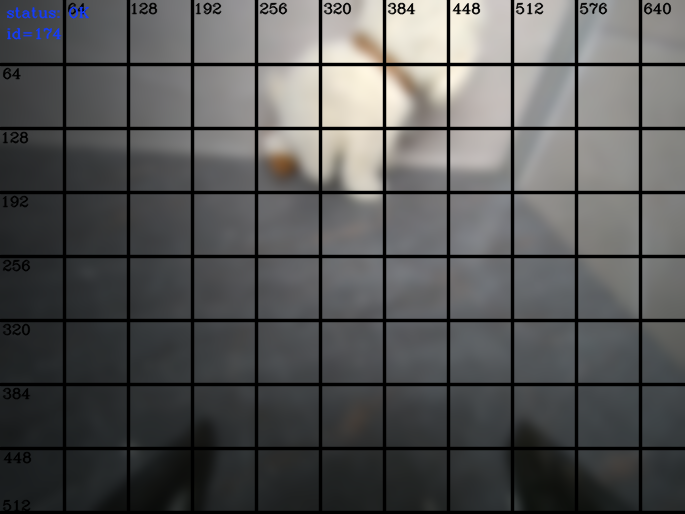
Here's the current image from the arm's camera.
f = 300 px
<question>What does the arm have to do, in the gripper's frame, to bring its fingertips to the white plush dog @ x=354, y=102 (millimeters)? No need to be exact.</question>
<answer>Left by 16 millimetres, then up by 89 millimetres, then forward by 265 millimetres</answer>
